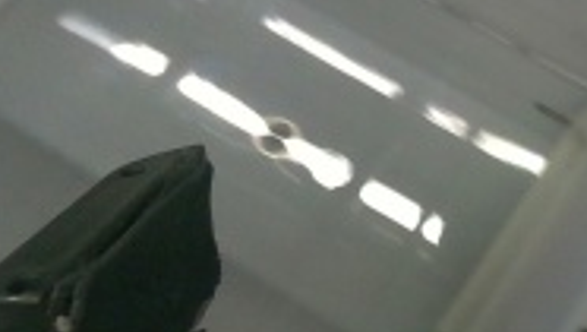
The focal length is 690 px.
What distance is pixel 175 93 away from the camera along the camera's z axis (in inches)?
9.90

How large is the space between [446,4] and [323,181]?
0.288 feet

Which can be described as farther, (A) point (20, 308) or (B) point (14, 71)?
(B) point (14, 71)

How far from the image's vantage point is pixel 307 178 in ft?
0.778

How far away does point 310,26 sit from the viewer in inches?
10.25

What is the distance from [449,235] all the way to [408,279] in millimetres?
21

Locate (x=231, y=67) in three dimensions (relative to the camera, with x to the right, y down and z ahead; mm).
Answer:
(-21, -35, 255)

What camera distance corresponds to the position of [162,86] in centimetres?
25.3

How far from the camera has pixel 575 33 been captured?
25.5cm

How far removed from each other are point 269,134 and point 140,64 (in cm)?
5.3

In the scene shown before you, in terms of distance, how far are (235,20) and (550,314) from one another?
154 mm

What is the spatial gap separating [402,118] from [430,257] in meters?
0.052

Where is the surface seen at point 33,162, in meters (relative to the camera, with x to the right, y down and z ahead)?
(-0.083, -0.001, 0.244)

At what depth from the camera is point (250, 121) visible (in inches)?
9.69

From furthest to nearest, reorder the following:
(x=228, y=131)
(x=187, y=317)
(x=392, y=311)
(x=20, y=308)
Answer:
(x=228, y=131), (x=392, y=311), (x=187, y=317), (x=20, y=308)

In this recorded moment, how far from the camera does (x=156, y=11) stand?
0.869ft

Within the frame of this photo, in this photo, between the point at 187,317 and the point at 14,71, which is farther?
the point at 14,71

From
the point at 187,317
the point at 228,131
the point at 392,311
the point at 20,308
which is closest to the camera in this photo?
the point at 20,308

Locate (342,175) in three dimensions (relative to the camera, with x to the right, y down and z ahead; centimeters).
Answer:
(1.7, 0.3, 23.7)

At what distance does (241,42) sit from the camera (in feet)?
0.848

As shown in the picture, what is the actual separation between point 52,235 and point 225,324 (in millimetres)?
150

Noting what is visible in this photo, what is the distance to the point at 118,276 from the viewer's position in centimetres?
7.3
